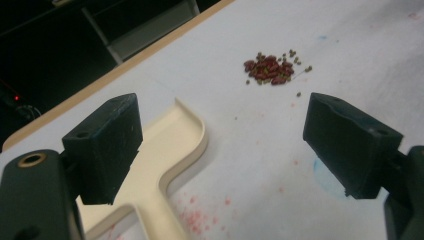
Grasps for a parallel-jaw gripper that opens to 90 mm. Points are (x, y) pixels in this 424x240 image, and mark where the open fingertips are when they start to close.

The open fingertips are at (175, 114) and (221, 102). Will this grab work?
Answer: No

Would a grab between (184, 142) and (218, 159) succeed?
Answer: Yes

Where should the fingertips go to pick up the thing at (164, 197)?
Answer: [[194, 138], [218, 133]]

